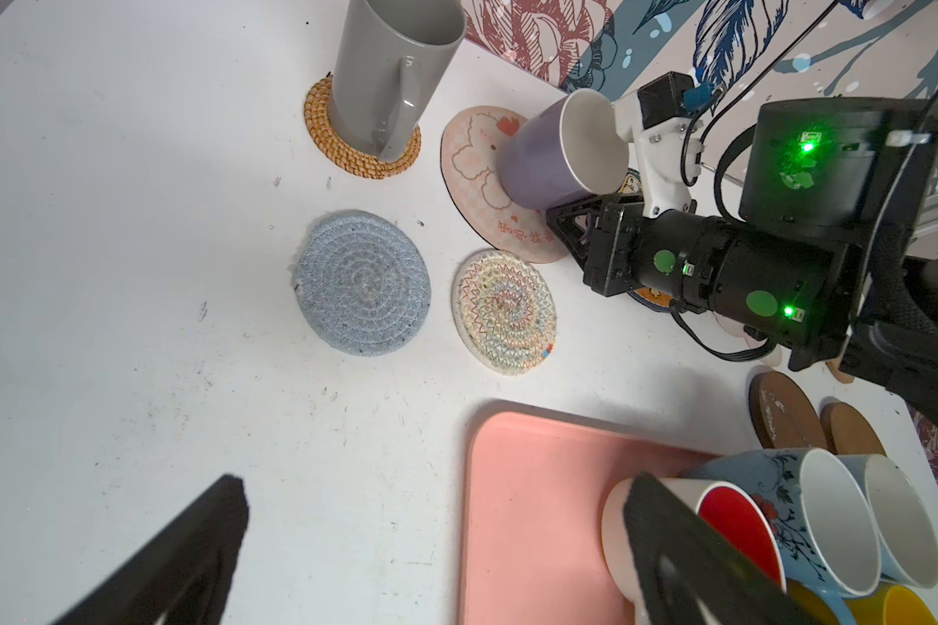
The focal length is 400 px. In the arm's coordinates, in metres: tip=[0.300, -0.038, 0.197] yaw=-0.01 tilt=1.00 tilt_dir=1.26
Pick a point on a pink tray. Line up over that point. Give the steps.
Pink tray: at (544, 468)
Where the gripper would land: (308, 484)
Offset right in the image ≈ 0.176 m
Offset up in the image ≈ 0.009 m
Image right, in the arm's axes = (cos(yaw), sin(yaw)) = (cos(-0.01), sin(-0.01)) = (1.000, -0.010)
Image up, in the arm's axes = (-sin(yaw), cos(yaw)) = (0.010, 1.000)
Move = offset right × image right + offset up × image up = 0.176 × (1.000, -0.010) + 0.009 × (0.010, 1.000) = (0.176, 0.007) m
New position = tip + move = (0.300, -0.038) + (0.176, 0.007) = (0.476, -0.031) m
Distance to move = √(0.176² + 0.007²) = 0.176 m
Lined up before moving (within 0.02 m)? 0.176 ≥ 0.02, so no
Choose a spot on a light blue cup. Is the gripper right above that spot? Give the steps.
Light blue cup: at (799, 485)
Where the gripper would land: (308, 484)
Offset right in the image ≈ 0.302 m
Offset up in the image ≈ -0.004 m
Image right, in the arm's axes = (cos(yaw), sin(yaw)) = (cos(-0.01), sin(-0.01)) = (1.000, -0.010)
Image up, in the arm's axes = (-sin(yaw), cos(yaw)) = (0.010, 1.000)
Move = offset right × image right + offset up × image up = 0.302 × (1.000, -0.010) + (-0.004) × (0.010, 1.000) = (0.302, -0.007) m
New position = tip + move = (0.300, -0.038) + (0.302, -0.007) = (0.602, -0.045) m
Distance to move = √(0.302² + (-0.007)²) = 0.302 m
Lined up (within 0.02 m)? 0.302 ≥ 0.02, so no
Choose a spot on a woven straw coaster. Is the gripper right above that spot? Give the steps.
Woven straw coaster: at (504, 315)
Where the gripper would land: (308, 484)
Offset right in the image ≈ 0.148 m
Offset up in the image ≈ 0.121 m
Image right, in the arm's axes = (cos(yaw), sin(yaw)) = (cos(-0.01), sin(-0.01)) = (1.000, -0.010)
Image up, in the arm's axes = (-sin(yaw), cos(yaw)) = (0.010, 1.000)
Move = offset right × image right + offset up × image up = 0.148 × (1.000, -0.010) + 0.121 × (0.010, 1.000) = (0.149, 0.120) m
New position = tip + move = (0.300, -0.038) + (0.149, 0.120) = (0.449, 0.082) m
Distance to move = √(0.149² + 0.120²) = 0.191 m
Lined up (within 0.02 m)? 0.191 ≥ 0.02, so no
